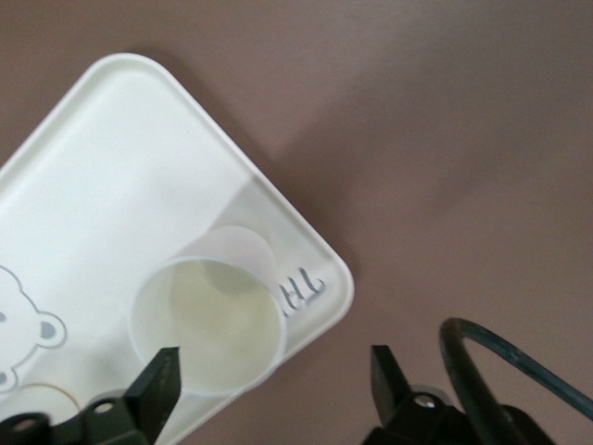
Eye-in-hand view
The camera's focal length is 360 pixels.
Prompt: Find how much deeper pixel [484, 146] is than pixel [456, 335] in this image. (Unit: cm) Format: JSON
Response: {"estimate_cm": 10.9}

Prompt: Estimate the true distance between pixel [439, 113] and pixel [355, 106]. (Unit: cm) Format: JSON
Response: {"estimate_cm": 5.4}

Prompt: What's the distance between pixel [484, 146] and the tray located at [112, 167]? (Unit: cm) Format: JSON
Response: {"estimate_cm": 24.3}

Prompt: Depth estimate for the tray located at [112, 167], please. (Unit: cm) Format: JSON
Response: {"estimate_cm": 23.3}

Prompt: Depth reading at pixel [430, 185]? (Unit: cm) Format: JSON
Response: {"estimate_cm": 24.1}

